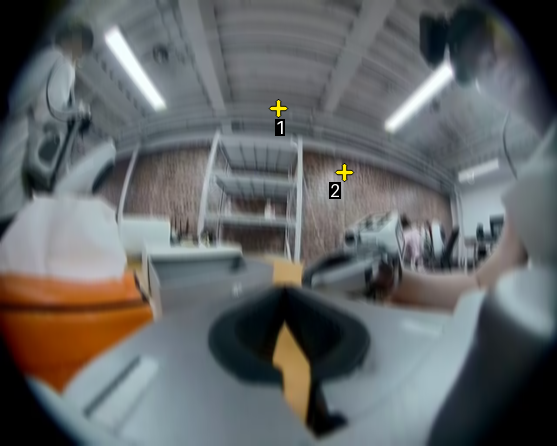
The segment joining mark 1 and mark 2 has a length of 5.0 ft.
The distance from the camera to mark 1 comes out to 5.1 ft.
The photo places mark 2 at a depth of 7.2 ft.
